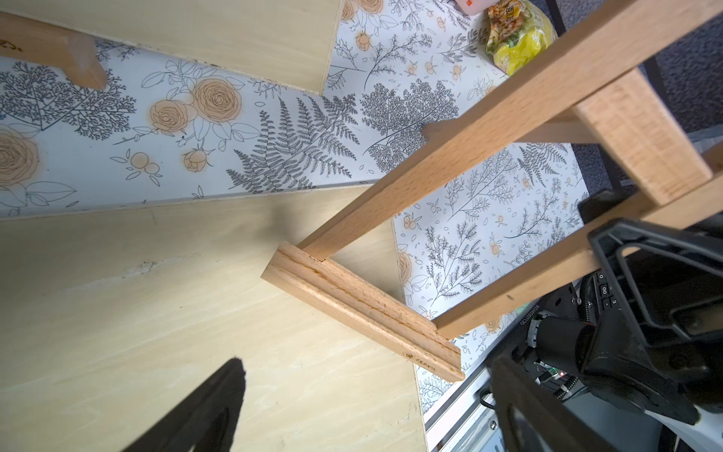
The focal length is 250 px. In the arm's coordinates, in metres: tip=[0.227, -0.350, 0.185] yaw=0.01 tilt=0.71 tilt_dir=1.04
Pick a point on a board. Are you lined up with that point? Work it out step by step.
Board: at (136, 295)
Spot straight below the gripper: (296, 302)
Offset right in the picture ≈ -0.122 m
Offset up in the picture ≈ 0.011 m
Picture right, in the arm's axes = (cos(yaw), sin(yaw)) = (cos(0.01), sin(0.01)) = (1.000, 0.010)
Picture up, in the arm's axes = (-sin(yaw), cos(yaw)) = (-0.010, 1.000)
Move = offset right * picture right + offset up * picture up = -0.122 * (1.000, 0.010) + 0.011 * (-0.010, 1.000) = (-0.122, 0.010) m
New position = tip + move = (0.227, -0.350) + (-0.122, 0.010) = (0.105, -0.340) m
Length of the move = sqrt((-0.122)^2 + 0.010^2) = 0.122 m
Lined up (within 0.02 m)? 0.122 >= 0.02, so no
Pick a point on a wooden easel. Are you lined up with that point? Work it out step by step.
Wooden easel: at (581, 90)
Spot straight below the gripper: (296, 302)
Offset right in the picture ≈ 0.068 m
Offset up in the picture ≈ 0.096 m
Picture right, in the arm's axes = (cos(yaw), sin(yaw)) = (cos(0.01), sin(0.01)) = (1.000, 0.010)
Picture up, in the arm's axes = (-sin(yaw), cos(yaw)) = (-0.010, 1.000)
Move = offset right * picture right + offset up * picture up = 0.068 * (1.000, 0.010) + 0.096 * (-0.010, 1.000) = (0.067, 0.097) m
New position = tip + move = (0.227, -0.350) + (0.067, 0.097) = (0.294, -0.253) m
Length of the move = sqrt(0.067^2 + 0.097^2) = 0.118 m
Lined up (within 0.02 m)? 0.118 >= 0.02, so no
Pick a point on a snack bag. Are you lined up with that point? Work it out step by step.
Snack bag: at (523, 33)
Spot straight below the gripper: (296, 302)
Offset right in the picture ≈ 0.269 m
Offset up in the picture ≈ 0.310 m
Picture right, in the arm's axes = (cos(yaw), sin(yaw)) = (cos(0.01), sin(0.01)) = (1.000, 0.010)
Picture up, in the arm's axes = (-sin(yaw), cos(yaw)) = (-0.010, 1.000)
Move = offset right * picture right + offset up * picture up = 0.269 * (1.000, 0.010) + 0.310 * (-0.010, 1.000) = (0.266, 0.313) m
New position = tip + move = (0.227, -0.350) + (0.266, 0.313) = (0.493, -0.037) m
Length of the move = sqrt(0.266^2 + 0.313^2) = 0.411 m
Lined up (within 0.02 m)? 0.411 >= 0.02, so no
